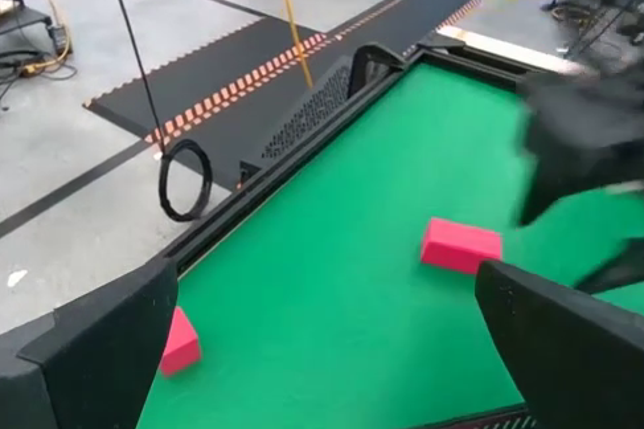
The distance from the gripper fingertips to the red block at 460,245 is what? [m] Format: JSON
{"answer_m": 0.285}
